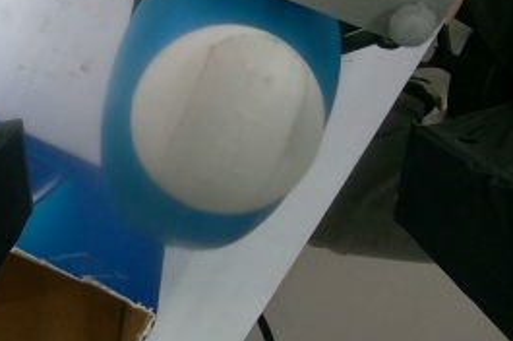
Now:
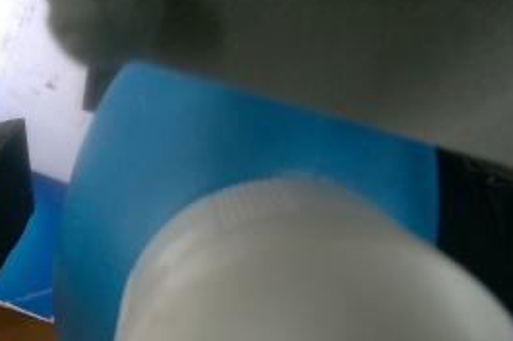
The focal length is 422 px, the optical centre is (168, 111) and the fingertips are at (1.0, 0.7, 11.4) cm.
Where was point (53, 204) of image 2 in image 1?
[82, 181]
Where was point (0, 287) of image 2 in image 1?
[34, 243]
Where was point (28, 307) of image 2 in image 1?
[61, 265]
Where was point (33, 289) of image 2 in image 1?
[67, 251]
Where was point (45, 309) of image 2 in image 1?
[77, 268]
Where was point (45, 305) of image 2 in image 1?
[77, 265]
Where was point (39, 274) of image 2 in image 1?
[72, 237]
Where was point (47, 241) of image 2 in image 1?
[78, 212]
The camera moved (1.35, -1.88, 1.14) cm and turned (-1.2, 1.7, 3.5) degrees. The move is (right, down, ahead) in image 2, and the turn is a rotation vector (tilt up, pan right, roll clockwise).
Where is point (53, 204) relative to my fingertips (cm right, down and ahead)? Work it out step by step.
Same point in image 1: (82, 181)
Lens distortion: small
Corrected for the turn = (82, 181) rotated by (1.2, -1.7, -3.5) degrees = (73, 178)
Parallax in y = 178 - 204 = -26 px
Pixels from centre = 178 - 111 = 67 px
Depth = (focal length * move down - pixels from centre * move ahead) / parallax = (422 * (-1.88) - 67 * 1.14) / (-26) = (-793.36 - 76.38) / (-26) = -869.74 / (-26) = 33.5 cm
Right of the camera = (x - centre x) * depth / focal length = (53 - 168) * 33.5 / 422 = -9.1 cm
Down from the camera = (y - centre y) * depth / focal length = (204 - 111) * 33.5 / 422 = 7.4 cm
From the fingertips = (right, down, depth) - fingertips = (-9.1, 7.4, 33.5) - (1.0, 0.7, 11.4) = (-10.1, 6.7, 22.1) cm
Between the fingers? no
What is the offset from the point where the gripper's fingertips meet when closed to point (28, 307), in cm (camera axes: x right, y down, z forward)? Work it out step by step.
Same point in image 1: (61, 265)
Lens distortion: small
Corrected for the turn = (61, 265) rotated by (1.2, -1.7, -3.5) degrees = (58, 263)
Parallax in y = 263 - 307 = -44 px
Pixels from centre = 263 - 111 = 152 px
Depth = (focal length * move down - pixels from centre * move ahead) / parallax = (422 * (-1.88) - 152 * 1.14) / (-44) = (-793.36 - 173.28) / (-44) = -966.64 / (-44) = 22.0 cm
Right of the camera = (x - centre x) * depth / focal length = (28 - 168) * 22.0 / 422 = -7.3 cm
Down from the camera = (y - centre y) * depth / focal length = (307 - 111) * 22.0 / 422 = 10.2 cm
From the fingertips = (right, down, depth) - fingertips = (-7.3, 10.2, 22.0) - (1.0, 0.7, 11.4) = (-8.3, 9.5, 10.6) cm
Between the fingers? no
